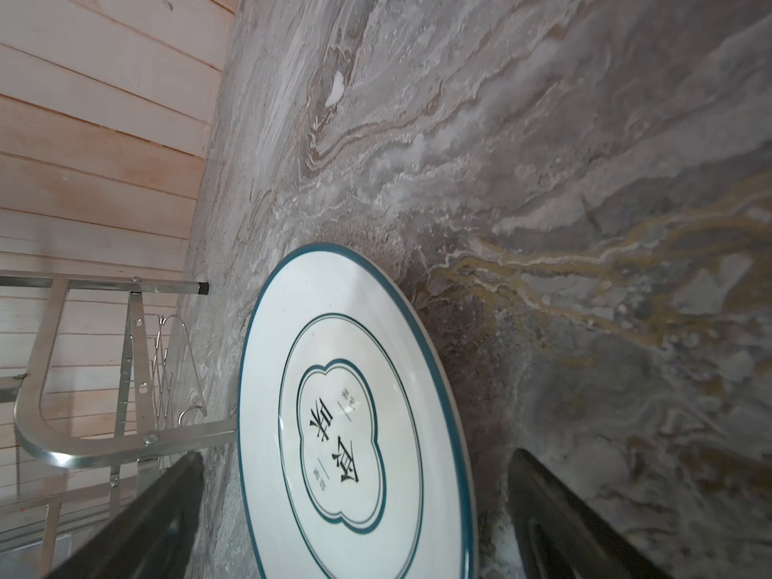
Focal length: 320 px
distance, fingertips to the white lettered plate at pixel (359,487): 8.2cm.
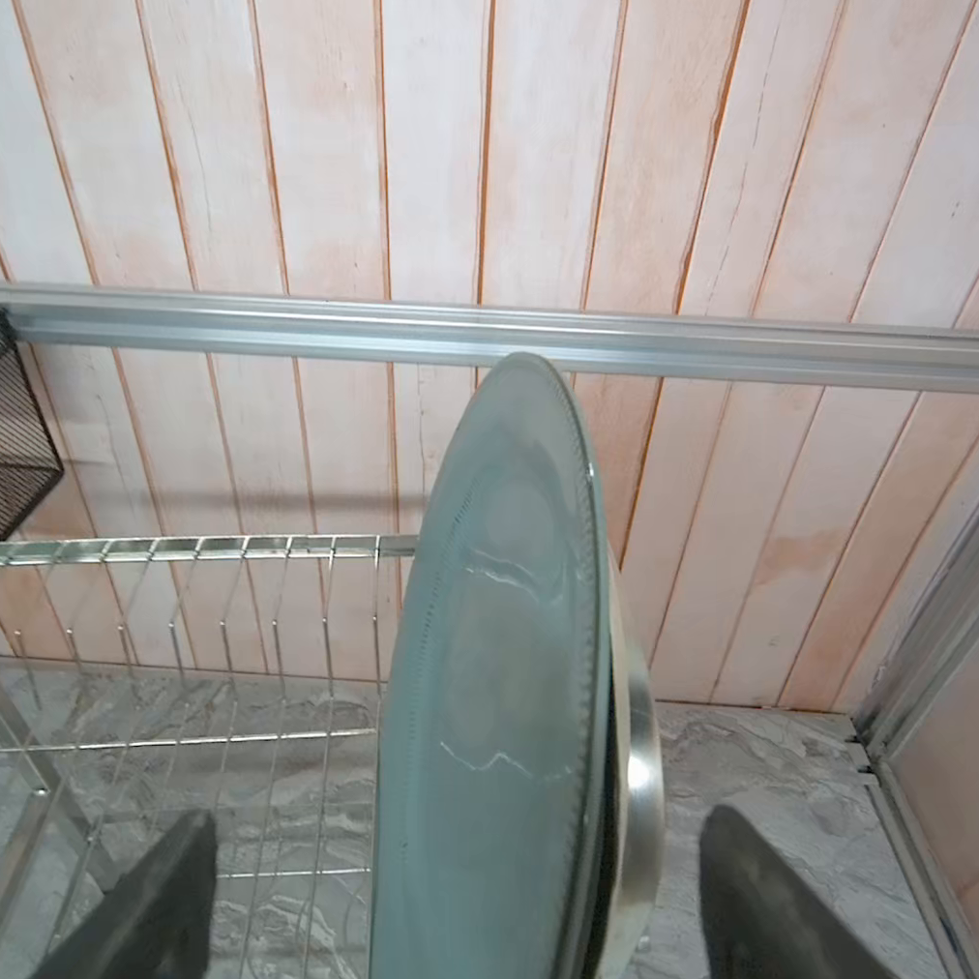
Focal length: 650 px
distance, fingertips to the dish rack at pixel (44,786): 44.1cm.
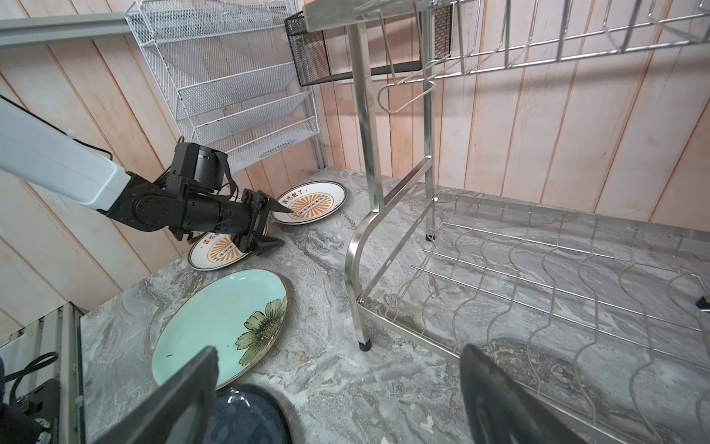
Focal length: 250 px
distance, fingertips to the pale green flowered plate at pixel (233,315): 36.0cm.
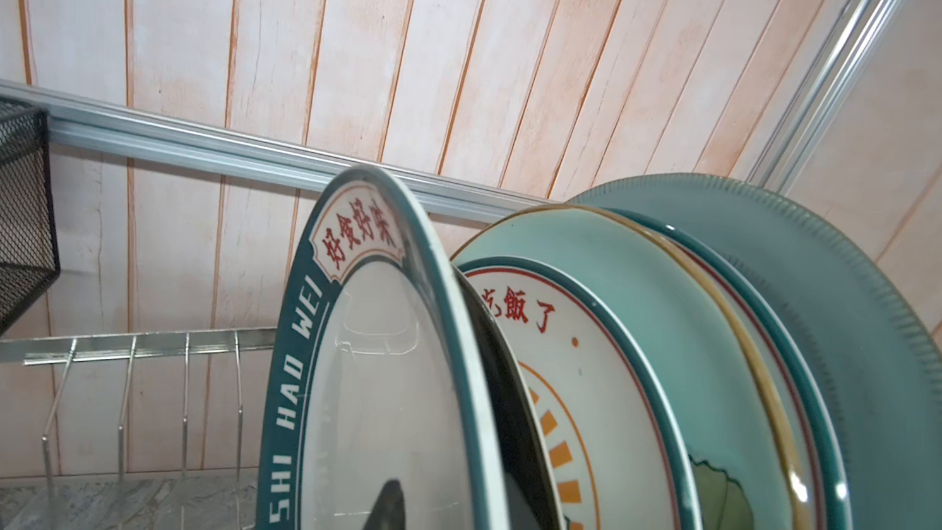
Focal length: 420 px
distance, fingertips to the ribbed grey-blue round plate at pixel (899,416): 14.1cm.
